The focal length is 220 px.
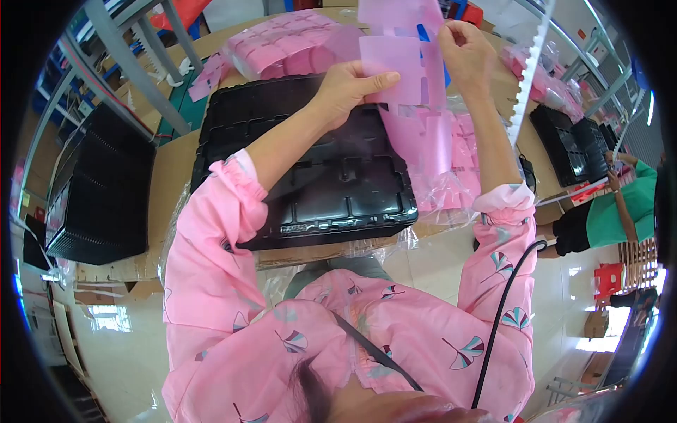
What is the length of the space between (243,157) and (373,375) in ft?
0.85

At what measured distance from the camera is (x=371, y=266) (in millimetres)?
606

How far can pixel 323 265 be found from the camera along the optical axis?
62.2 centimetres

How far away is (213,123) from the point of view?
34.7 centimetres

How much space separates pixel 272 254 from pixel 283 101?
312 mm

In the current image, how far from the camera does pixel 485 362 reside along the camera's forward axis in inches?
5.11

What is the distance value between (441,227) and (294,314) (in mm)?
365

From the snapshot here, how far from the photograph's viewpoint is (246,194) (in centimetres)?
21.5

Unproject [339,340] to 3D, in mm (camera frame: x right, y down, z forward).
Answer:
(-3, 150, 222)

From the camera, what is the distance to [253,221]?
236mm

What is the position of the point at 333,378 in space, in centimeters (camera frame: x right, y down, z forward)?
(-0.7, 15.4, 15.8)

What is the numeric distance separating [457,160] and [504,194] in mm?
285

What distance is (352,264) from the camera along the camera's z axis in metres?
0.60

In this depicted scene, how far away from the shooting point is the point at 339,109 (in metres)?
0.22

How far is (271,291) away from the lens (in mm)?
1096

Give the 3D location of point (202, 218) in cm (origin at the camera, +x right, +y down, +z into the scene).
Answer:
(-14.7, 0.6, 19.5)

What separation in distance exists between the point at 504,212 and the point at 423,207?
0.16 m
